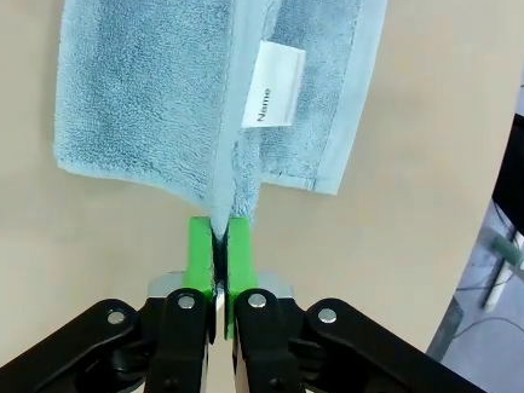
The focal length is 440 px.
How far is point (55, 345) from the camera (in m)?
0.092
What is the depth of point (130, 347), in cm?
9.7
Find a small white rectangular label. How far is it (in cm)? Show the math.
Pixel: (272, 82)
Endpoints: (266, 127), (284, 45)
Apparent size = sqrt((284 - 266)^2 + (127 - 45)^2) = 84 px
True size: about 4.6 cm
Distance = focal length * true size / apparent size = 440 * 4.6 / 84 = 24.1 cm
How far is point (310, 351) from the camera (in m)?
0.096
